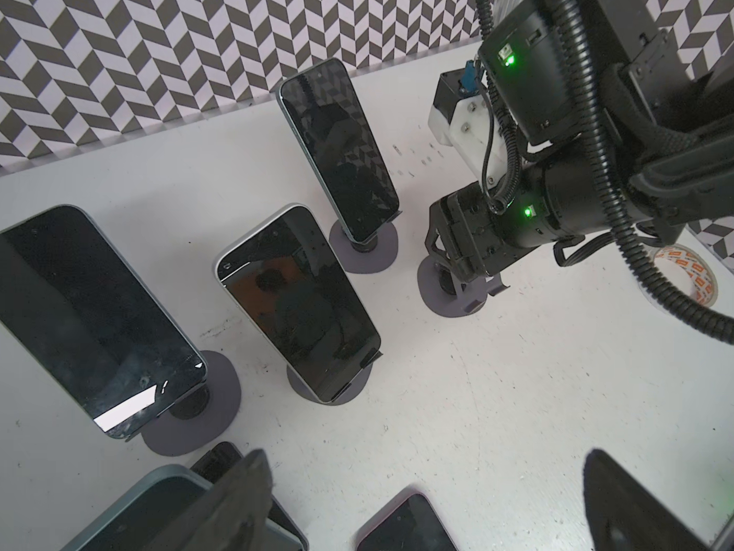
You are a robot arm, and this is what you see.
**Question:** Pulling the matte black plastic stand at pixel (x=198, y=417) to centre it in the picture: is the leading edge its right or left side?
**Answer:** right

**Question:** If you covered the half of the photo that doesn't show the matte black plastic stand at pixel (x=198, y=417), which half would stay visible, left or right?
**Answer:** left

